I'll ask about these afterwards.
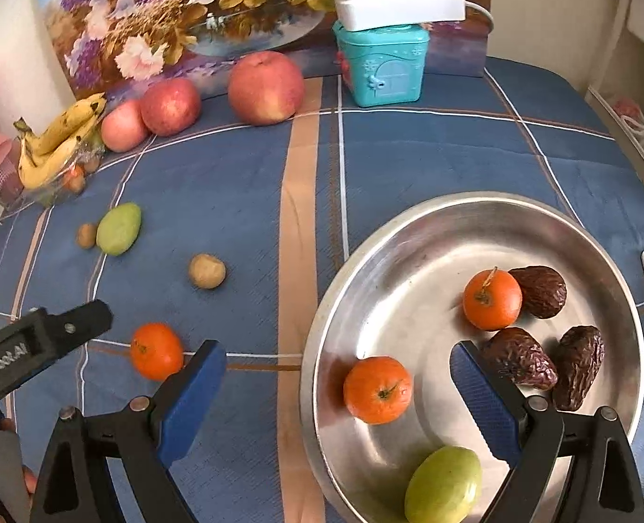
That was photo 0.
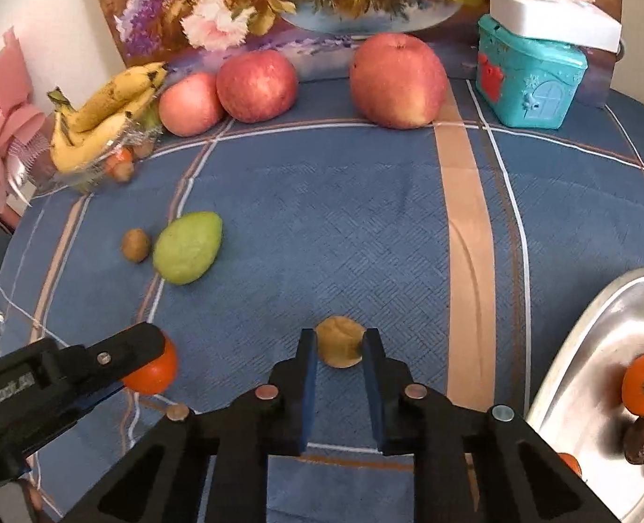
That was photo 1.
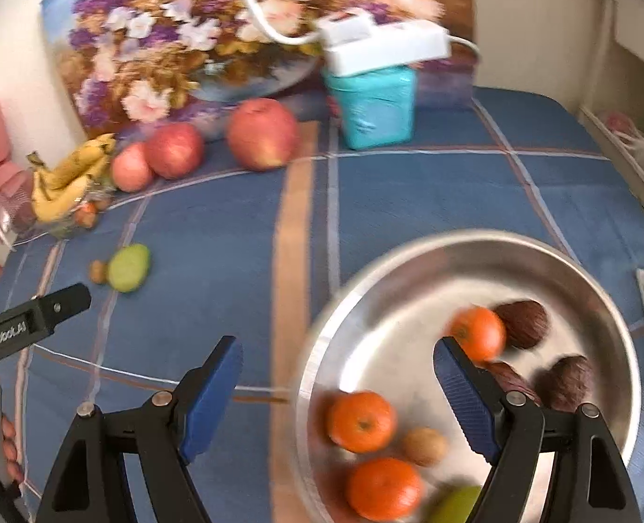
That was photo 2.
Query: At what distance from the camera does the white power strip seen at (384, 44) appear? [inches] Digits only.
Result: 7.7
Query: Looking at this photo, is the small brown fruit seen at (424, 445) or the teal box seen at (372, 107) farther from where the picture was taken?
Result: teal box
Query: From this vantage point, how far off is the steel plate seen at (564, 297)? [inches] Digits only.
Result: 6.0
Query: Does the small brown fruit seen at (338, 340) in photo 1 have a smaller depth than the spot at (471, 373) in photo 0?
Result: Nope.
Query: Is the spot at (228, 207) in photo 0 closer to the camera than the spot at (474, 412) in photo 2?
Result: Nope.
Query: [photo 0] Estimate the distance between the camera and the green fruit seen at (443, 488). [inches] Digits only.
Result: 3.8
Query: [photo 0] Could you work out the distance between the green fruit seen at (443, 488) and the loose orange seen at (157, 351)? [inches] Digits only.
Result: 7.1
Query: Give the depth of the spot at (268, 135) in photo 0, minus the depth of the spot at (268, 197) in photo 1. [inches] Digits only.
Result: 2.3
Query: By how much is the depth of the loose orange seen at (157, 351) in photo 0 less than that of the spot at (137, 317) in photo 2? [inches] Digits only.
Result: 2.9
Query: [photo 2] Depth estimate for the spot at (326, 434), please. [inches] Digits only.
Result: 5.7
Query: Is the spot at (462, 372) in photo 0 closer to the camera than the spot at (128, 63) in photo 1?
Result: Yep.
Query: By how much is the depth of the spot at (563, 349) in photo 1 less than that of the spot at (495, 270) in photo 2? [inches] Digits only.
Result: 3.6
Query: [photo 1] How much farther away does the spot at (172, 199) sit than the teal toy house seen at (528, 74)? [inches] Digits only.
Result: 3.5
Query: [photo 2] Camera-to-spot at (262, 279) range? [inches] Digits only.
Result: 8.7
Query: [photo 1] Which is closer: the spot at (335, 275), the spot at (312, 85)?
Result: spot at (335, 275)
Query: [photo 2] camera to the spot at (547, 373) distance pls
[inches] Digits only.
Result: 5.1
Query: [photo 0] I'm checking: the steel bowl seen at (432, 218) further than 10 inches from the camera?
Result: Nope.
